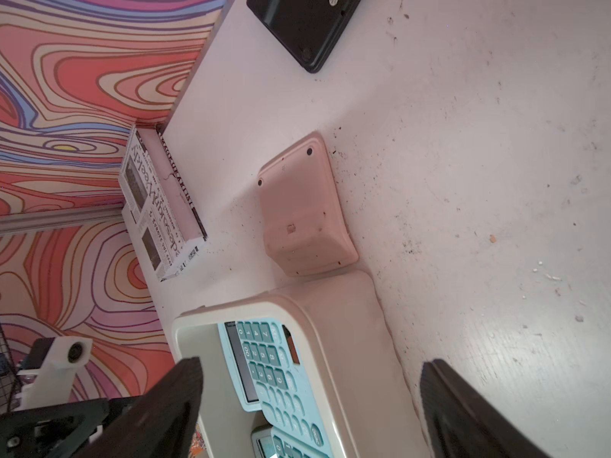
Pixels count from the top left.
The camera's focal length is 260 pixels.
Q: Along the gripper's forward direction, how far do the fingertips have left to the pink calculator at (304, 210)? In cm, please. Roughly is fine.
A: 21
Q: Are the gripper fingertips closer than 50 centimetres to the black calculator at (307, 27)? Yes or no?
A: yes
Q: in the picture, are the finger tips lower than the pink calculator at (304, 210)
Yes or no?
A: yes
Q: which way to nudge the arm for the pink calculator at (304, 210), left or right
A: left
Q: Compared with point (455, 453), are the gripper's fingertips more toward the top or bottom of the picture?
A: top
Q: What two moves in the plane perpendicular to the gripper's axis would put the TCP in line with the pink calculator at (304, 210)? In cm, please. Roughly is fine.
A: left: 2, down: 3
